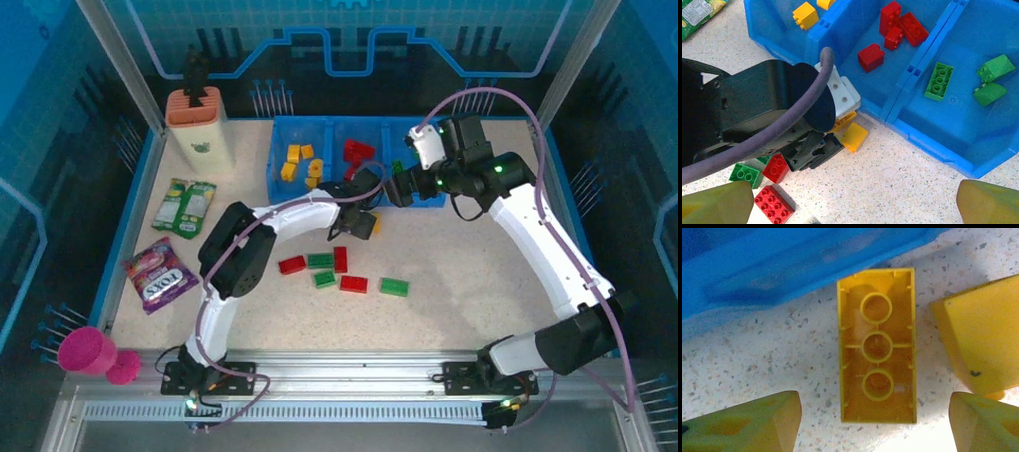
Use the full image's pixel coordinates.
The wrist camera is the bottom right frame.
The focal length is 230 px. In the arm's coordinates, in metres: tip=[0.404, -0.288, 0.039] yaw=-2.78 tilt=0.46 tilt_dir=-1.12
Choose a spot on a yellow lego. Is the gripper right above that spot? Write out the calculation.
Yellow lego: at (876, 356)
Where the gripper would land: (874, 400)
Error right in the picture ≈ 0.001 m
Error up in the picture ≈ 0.018 m
Picture right, in the arm's axes = (cos(yaw), sin(yaw)) = (cos(-2.78), sin(-2.78)) = (-0.935, -0.354)
Picture up, in the arm's axes = (-sin(yaw), cos(yaw)) = (0.354, -0.935)
Move = error right · picture right + error up · picture up = 0.001 · (-0.935, -0.354) + 0.018 · (0.354, -0.935) = (0.005, -0.017) m
Goal = tip + move = (0.404, -0.288) + (0.005, -0.017) = (0.409, -0.305) m
Length of the move = √(0.005² + (-0.017)²) = 0.018 m
Lined up (within 0.02 m)? 0.018 < 0.02, so yes
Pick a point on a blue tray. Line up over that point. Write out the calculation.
Blue tray: at (800, 249)
Where the gripper would land: (874, 400)
Error right in the picture ≈ -0.018 m
Error up in the picture ≈ 0.053 m
Picture right, in the arm's axes = (cos(yaw), sin(yaw)) = (cos(-2.78), sin(-2.78)) = (-0.935, -0.354)
Picture up, in the arm's axes = (-sin(yaw), cos(yaw)) = (0.354, -0.935)
Move = error right · picture right + error up · picture up = -0.018 · (-0.935, -0.354) + 0.053 · (0.354, -0.935) = (0.036, -0.043) m
Goal = tip + move = (0.404, -0.288) + (0.036, -0.043) = (0.440, -0.331) m
Length of the move = √(0.036² + (-0.043)²) = 0.056 m
Lined up before moving (within 0.02 m)? 0.056 ≥ 0.02, so no
